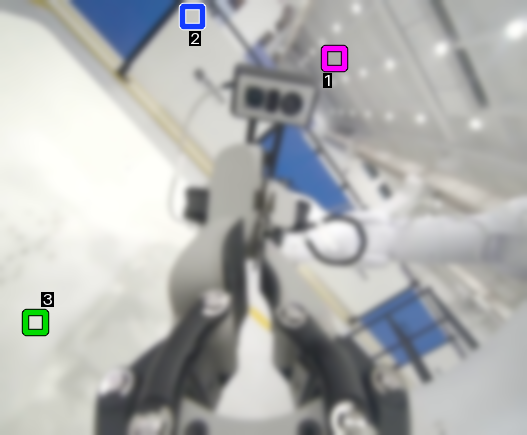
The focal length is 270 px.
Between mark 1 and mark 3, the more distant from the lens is mark 1.
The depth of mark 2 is two hundred sixty-three centimetres.
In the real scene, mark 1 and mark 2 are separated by six hundred thirty-seven centimetres, point to point.
